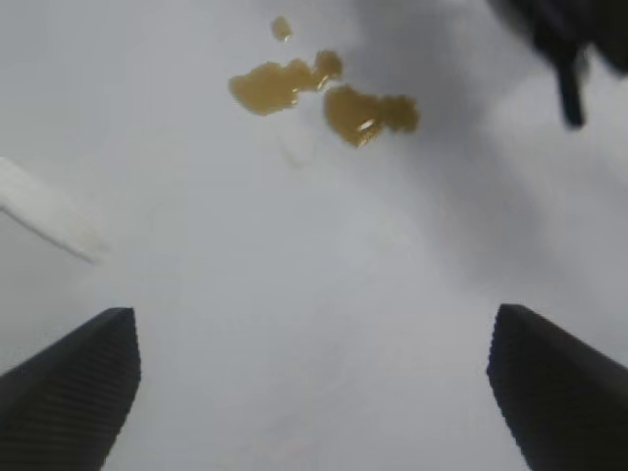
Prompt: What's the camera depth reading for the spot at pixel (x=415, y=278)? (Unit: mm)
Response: Its depth is about 283mm.

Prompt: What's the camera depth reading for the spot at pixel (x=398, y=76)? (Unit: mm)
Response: Its depth is about 275mm.

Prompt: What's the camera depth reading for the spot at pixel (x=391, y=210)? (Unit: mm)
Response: Its depth is about 276mm.

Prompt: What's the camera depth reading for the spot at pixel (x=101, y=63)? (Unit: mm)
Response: Its depth is about 219mm.

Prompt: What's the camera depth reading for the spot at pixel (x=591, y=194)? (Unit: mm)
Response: Its depth is about 323mm.

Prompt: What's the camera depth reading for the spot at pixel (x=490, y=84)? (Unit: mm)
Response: Its depth is about 297mm.

